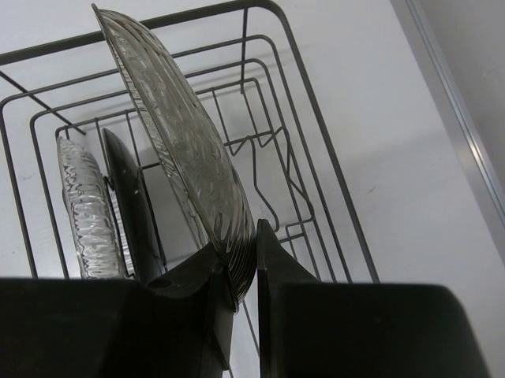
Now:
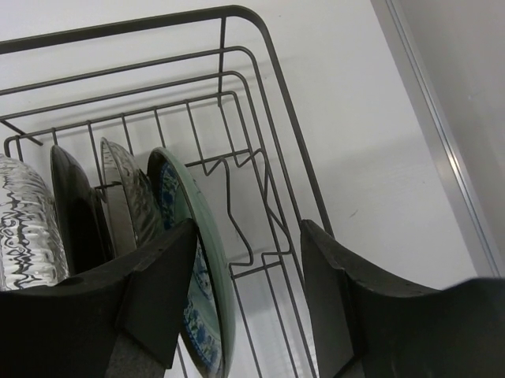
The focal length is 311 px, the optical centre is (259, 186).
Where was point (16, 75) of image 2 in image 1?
[62, 72]
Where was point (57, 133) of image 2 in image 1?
[99, 122]
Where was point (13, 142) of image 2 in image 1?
[63, 131]
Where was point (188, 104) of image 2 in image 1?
[214, 92]
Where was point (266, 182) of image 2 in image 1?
[288, 159]
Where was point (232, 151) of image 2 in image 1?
[255, 133]
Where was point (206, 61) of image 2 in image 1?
[228, 51]
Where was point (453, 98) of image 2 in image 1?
[471, 75]
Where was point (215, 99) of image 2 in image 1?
[238, 86]
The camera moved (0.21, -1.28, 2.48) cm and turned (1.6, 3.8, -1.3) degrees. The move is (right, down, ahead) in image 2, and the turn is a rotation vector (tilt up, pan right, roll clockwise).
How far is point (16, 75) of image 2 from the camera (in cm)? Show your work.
In image 1: (62, 72)
Lens distortion: small
Without the rotation = (62, 72) rotated by (-1.6, -3.8, 1.3) degrees = (37, 72)
Shift in x = 37 - 16 = 21 px
Pixels from centre = 37 - 259 = -222 px
Depth = (focal length * move right - pixels from centre * move ahead) / shift = (311 * 0.21 - (-222) * 2.48) / 21 = (65.31 - (-550.56)) / 21 = 615.87 / 21 = 29.3 cm
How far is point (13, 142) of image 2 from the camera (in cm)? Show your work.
In image 1: (63, 131)
Lens distortion: small
Without the rotation = (63, 131) rotated by (-1.6, -3.8, 1.3) degrees = (35, 133)
Shift in x = 35 - 13 = 22 px
Pixels from centre = 35 - 259 = -224 px
Depth = (focal length * move right - pixels from centre * move ahead) / shift = (311 * 0.21 - (-224) * 2.48) / 22 = (65.31 - (-555.52)) / 22 = 620.83 / 22 = 28.2 cm
